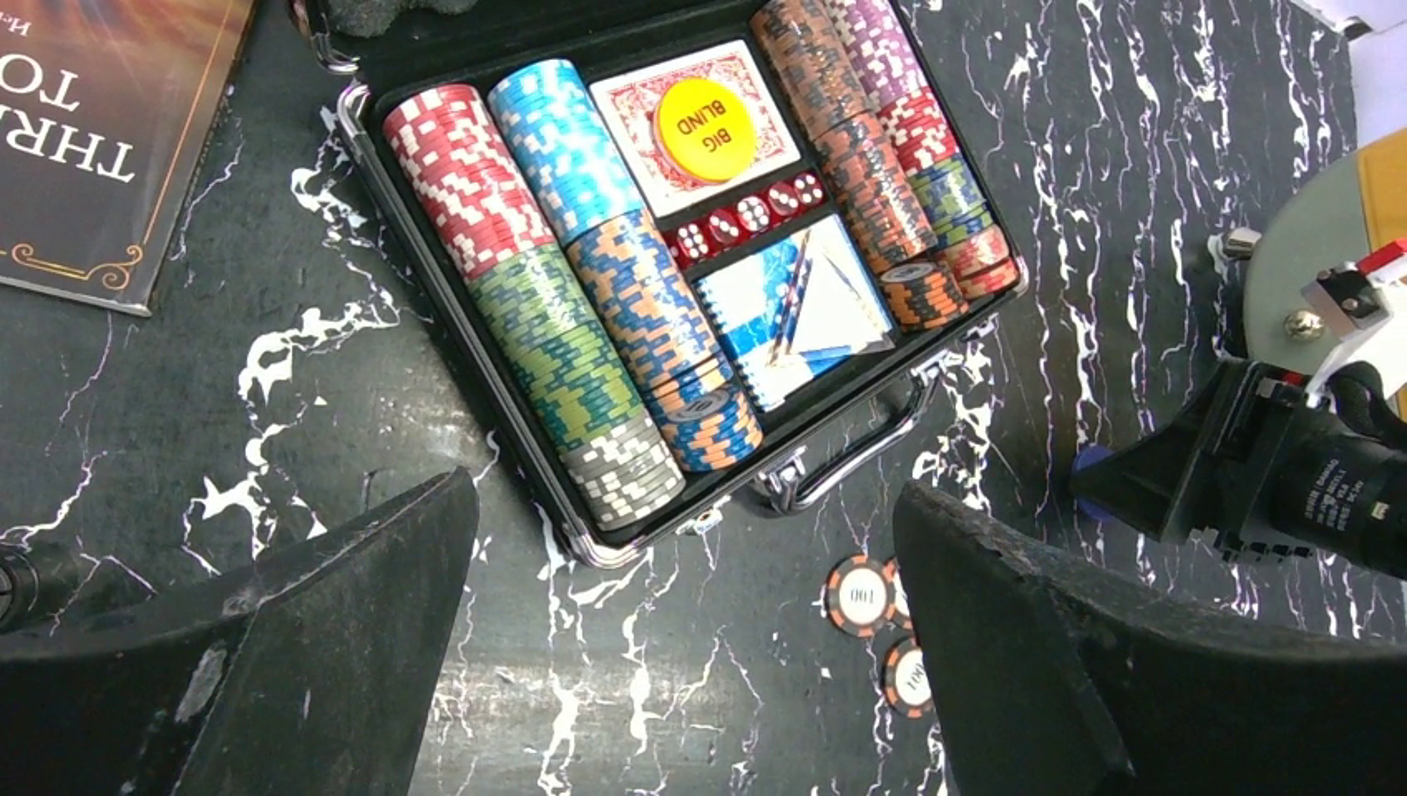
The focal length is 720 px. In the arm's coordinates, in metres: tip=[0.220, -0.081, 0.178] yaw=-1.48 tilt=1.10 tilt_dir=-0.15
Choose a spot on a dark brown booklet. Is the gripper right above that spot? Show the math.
Dark brown booklet: pixel (115, 65)
Spot straight below the gripper: (508, 509)
Gap right in the image ≈ -0.149 m
Gap up in the image ≈ 0.152 m
Image right, in the arm's axes = (cos(yaw), sin(yaw)) = (cos(-1.48), sin(-1.48)) = (0.091, -0.996)
Image up, in the arm's axes = (-sin(yaw), cos(yaw)) = (0.996, 0.091)
Move = gap right × image right + gap up × image up = -0.149 × (0.091, -0.996) + 0.152 × (0.996, 0.091) = (0.138, 0.162) m
Target = tip + move = (0.220, -0.081) + (0.138, 0.162) = (0.358, 0.081) m
Distance to move = √(0.138² + 0.162²) = 0.213 m
Lined up (within 0.02 m)? 0.213 ≥ 0.02, so no
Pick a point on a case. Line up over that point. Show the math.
Case: pixel (623, 33)
Spot straight below the gripper: (508, 509)
Gap right in the image ≈ 0.028 m
Gap up in the image ≈ 0.200 m
Image right, in the arm's axes = (cos(yaw), sin(yaw)) = (cos(-1.48), sin(-1.48)) = (0.091, -0.996)
Image up, in the arm's axes = (-sin(yaw), cos(yaw)) = (0.996, 0.091)
Move = gap right × image right + gap up × image up = 0.028 × (0.091, -0.996) + 0.200 × (0.996, 0.091) = (0.202, -0.010) m
Target = tip + move = (0.220, -0.081) + (0.202, -0.010) = (0.422, -0.091) m
Distance to move = √(0.202² + (-0.010)²) = 0.202 m
Lined up before moving (within 0.02 m)? 0.202 ≥ 0.02, so no
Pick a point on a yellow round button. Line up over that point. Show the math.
Yellow round button: pixel (705, 133)
Spot straight below the gripper: (508, 509)
Gap right in the image ≈ 0.070 m
Gap up in the image ≈ 0.167 m
Image right, in the arm's axes = (cos(yaw), sin(yaw)) = (cos(-1.48), sin(-1.48)) = (0.091, -0.996)
Image up, in the arm's axes = (-sin(yaw), cos(yaw)) = (0.996, 0.091)
Move = gap right × image right + gap up × image up = 0.070 × (0.091, -0.996) + 0.167 × (0.996, 0.091) = (0.173, -0.055) m
Target = tip + move = (0.220, -0.081) + (0.173, -0.055) = (0.393, -0.136) m
Distance to move = √(0.173² + (-0.055)²) = 0.182 m
Lined up before moving (within 0.02 m)? 0.182 ≥ 0.02, so no
